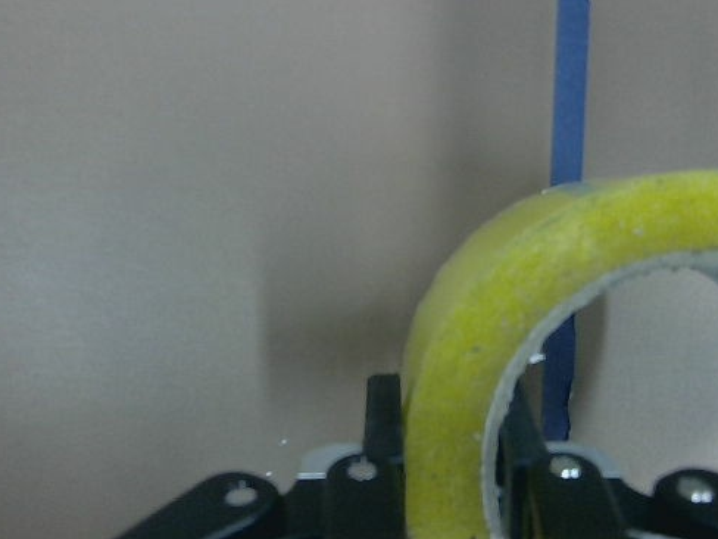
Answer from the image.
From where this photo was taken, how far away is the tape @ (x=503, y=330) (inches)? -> 4.7 inches
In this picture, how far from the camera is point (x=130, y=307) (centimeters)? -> 18.1 centimeters
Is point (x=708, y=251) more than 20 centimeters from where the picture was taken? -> No
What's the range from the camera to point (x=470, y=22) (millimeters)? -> 185 millimeters
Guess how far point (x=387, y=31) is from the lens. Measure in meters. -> 0.182 meters
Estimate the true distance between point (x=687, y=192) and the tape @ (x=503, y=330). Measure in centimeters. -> 4.0 centimeters
